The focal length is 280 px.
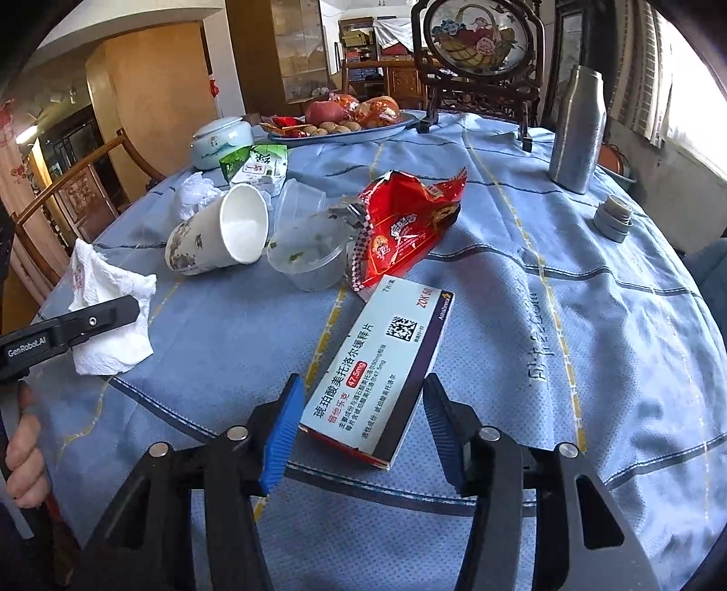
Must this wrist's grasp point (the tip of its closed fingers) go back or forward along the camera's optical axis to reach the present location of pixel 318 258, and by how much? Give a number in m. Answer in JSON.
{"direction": "forward", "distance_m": 0.035}

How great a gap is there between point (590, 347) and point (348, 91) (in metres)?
1.285

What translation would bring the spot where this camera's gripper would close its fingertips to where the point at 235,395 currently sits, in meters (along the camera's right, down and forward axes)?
(-0.073, 0.011, 0.009)

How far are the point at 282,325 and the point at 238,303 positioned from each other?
0.044 m

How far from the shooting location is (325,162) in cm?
35.6

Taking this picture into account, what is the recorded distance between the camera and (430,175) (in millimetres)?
308

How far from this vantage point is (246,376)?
147 millimetres

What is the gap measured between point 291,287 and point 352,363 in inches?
3.53

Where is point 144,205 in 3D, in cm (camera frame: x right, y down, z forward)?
(-40.7, -19.2, 36.8)

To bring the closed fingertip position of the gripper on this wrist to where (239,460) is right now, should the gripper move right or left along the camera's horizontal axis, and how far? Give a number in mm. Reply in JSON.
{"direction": "left", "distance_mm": 35}

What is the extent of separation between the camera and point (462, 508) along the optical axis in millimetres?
92

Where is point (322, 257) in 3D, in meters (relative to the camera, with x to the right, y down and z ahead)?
(-0.025, -0.031, 0.164)

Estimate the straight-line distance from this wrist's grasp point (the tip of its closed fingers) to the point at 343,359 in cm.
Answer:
1.8

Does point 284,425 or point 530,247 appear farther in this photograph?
point 530,247

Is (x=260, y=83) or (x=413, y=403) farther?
(x=260, y=83)

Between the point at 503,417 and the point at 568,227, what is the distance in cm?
21.6

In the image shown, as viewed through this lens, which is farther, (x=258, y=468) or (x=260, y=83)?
(x=260, y=83)

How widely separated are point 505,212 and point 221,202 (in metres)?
0.256

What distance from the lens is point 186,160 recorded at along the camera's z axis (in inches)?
66.64

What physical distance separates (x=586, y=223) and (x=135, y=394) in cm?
43.7

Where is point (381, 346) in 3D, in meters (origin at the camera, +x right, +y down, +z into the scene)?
(0.008, 0.017, 0.131)

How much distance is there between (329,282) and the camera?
17.9 centimetres

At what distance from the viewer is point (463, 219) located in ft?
0.702

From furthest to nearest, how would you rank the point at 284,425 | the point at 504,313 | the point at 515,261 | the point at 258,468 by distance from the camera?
the point at 515,261, the point at 504,313, the point at 284,425, the point at 258,468

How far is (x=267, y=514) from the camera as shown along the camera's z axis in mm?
96

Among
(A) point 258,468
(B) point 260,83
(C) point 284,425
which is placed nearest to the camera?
(A) point 258,468

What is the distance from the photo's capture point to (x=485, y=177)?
0.304 meters
